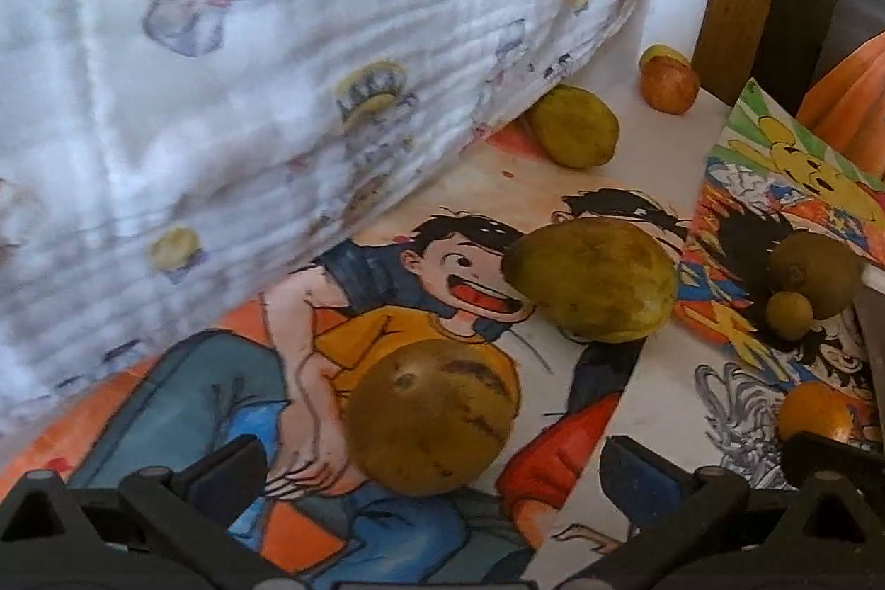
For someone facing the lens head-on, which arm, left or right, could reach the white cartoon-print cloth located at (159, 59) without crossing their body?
Right
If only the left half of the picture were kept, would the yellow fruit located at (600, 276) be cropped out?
Yes
